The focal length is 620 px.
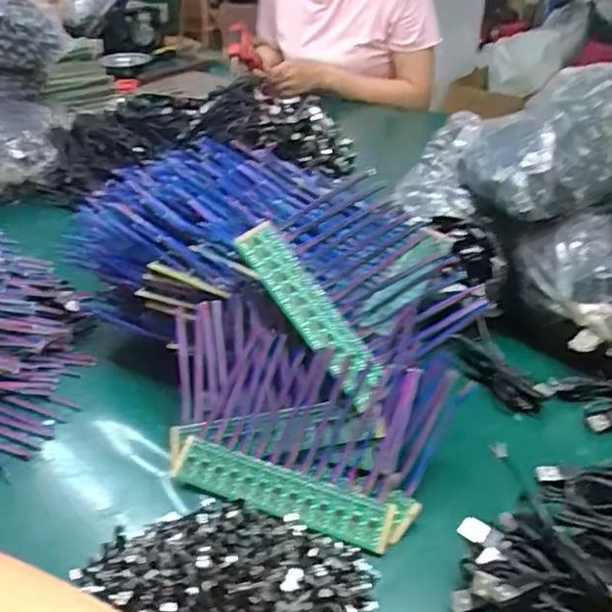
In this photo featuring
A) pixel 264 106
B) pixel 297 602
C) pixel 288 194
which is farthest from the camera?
pixel 264 106

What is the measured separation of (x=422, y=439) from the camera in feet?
1.479

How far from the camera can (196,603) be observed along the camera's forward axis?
377mm

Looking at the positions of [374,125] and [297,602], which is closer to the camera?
[297,602]

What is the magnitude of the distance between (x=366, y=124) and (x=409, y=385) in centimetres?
91.7

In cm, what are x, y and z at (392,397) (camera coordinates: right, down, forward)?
(6.4, 6.8, 45.9)

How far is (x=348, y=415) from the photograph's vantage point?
46.0 cm

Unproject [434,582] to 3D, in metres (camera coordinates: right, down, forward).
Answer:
(0.083, 0.177, 0.399)

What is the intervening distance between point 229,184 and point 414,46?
0.762 metres

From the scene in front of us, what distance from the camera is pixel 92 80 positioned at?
1270mm

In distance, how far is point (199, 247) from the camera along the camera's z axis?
0.547m

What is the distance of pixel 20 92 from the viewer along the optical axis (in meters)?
1.003

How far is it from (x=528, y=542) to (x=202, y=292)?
1.029 ft

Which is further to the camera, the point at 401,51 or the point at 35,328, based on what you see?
the point at 401,51

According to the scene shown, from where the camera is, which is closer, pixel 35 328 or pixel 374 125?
pixel 35 328

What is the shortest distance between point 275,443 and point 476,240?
0.289 meters

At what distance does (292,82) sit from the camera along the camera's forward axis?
4.140ft

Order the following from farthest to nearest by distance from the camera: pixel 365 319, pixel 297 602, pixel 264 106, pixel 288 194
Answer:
1. pixel 264 106
2. pixel 288 194
3. pixel 365 319
4. pixel 297 602

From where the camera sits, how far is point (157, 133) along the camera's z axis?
923mm

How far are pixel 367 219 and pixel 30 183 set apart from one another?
604 millimetres

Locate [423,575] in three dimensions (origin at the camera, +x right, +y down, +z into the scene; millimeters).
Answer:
(76, 175, 404)

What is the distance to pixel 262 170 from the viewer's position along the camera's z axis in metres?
0.622

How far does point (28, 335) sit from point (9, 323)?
2.1 cm
